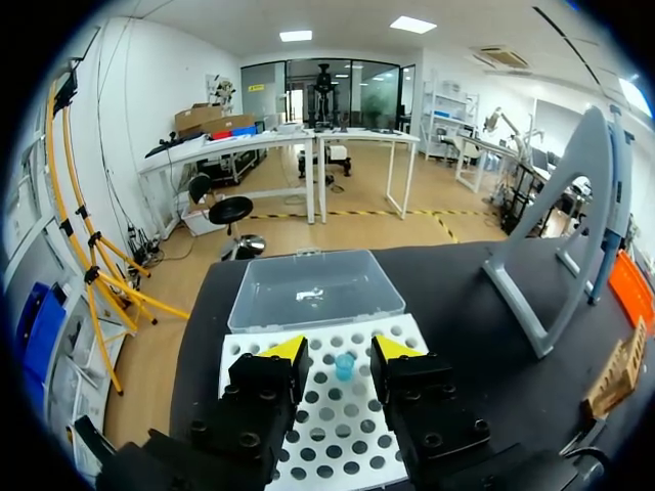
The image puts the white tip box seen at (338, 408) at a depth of 9 cm.
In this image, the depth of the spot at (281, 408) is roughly 7 cm.
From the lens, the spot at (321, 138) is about 132 cm away.
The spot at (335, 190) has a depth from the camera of 236 cm.
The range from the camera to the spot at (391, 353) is 10 cm.
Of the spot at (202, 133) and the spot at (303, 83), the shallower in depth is the spot at (202, 133).
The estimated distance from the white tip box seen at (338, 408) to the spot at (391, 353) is 4 cm.
